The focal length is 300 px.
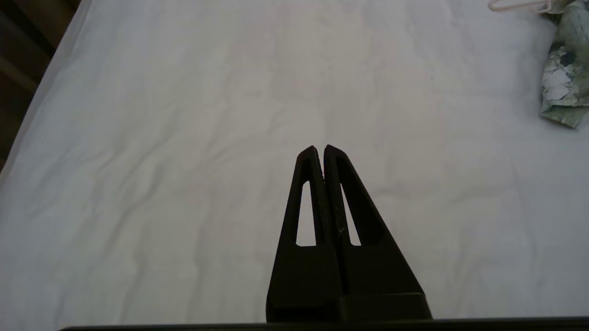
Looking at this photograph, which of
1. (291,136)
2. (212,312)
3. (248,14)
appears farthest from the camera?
(248,14)

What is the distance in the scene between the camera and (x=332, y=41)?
0.428 metres

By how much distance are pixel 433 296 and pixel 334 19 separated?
39.1 cm

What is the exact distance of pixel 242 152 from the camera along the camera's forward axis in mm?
352

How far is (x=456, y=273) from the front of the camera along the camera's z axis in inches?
10.71

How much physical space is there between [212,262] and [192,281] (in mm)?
25

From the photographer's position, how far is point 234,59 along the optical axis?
1.403ft

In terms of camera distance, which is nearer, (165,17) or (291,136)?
(291,136)

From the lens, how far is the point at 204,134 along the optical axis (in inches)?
14.54

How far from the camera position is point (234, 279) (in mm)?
282

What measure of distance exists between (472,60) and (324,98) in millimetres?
203

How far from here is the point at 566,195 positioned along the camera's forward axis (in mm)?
297

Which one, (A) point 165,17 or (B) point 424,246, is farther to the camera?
(A) point 165,17

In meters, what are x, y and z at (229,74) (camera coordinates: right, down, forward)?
(-0.091, -0.134, 0.415)

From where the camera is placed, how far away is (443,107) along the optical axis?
360 millimetres

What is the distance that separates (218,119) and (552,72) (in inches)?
15.80

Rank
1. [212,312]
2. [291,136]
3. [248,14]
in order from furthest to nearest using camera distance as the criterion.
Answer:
[248,14] → [291,136] → [212,312]

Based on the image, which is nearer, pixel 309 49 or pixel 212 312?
pixel 212 312

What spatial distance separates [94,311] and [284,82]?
32.8 centimetres

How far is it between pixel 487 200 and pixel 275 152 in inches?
9.04

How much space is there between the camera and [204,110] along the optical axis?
388 mm

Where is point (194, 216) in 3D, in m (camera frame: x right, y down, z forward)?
(-0.106, 0.050, 0.317)

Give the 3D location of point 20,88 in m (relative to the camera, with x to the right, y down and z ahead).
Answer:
(-0.942, -0.281, 1.018)
